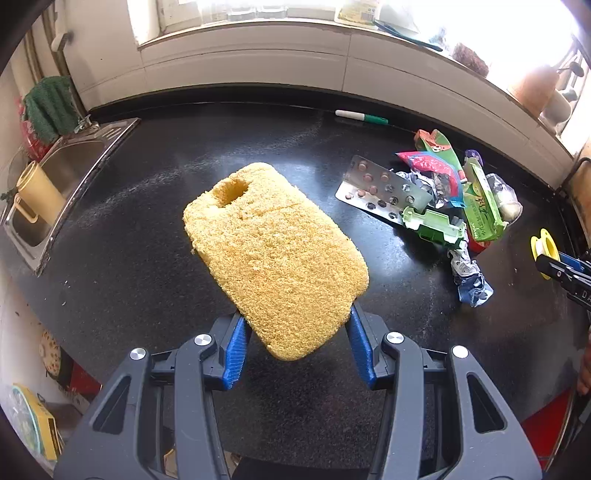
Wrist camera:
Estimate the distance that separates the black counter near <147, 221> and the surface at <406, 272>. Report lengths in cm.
31.4 centimetres
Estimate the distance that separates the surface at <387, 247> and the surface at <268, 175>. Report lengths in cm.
17.1 centimetres
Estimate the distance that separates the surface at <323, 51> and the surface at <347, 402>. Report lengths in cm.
48.4 centimetres
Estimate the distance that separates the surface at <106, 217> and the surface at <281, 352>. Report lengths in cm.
32.1 centimetres
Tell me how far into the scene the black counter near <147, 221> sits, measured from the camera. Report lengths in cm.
24.3 centimetres
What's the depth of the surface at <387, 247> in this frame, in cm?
23.9 centimetres
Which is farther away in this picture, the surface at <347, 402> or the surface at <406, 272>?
the surface at <406, 272>
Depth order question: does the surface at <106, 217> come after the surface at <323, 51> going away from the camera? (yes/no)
no
